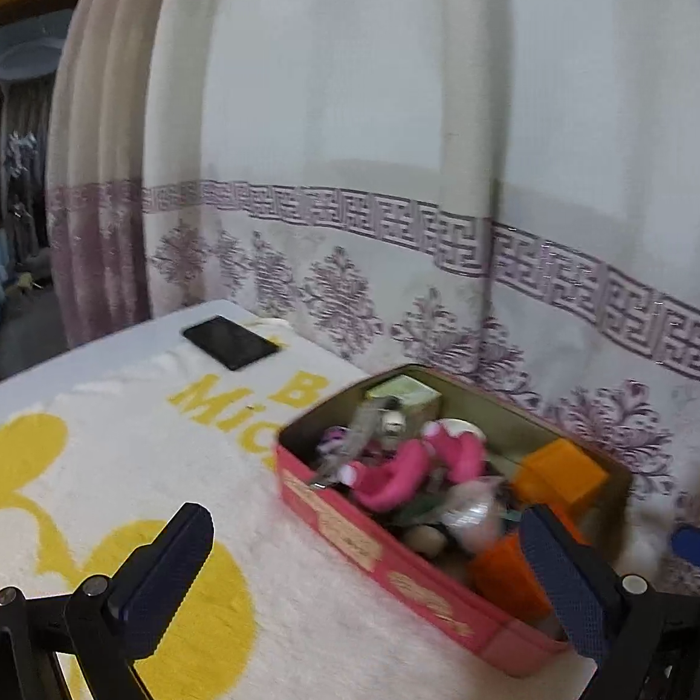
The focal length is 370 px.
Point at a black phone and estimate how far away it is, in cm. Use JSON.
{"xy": [231, 341], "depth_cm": 49.8}
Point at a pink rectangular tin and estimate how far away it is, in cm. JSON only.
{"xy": [391, 568], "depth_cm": 20.7}
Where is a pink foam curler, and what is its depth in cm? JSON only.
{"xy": [403, 465], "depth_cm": 22.6}
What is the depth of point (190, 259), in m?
0.634
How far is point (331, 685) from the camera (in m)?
0.166
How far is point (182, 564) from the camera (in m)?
0.081
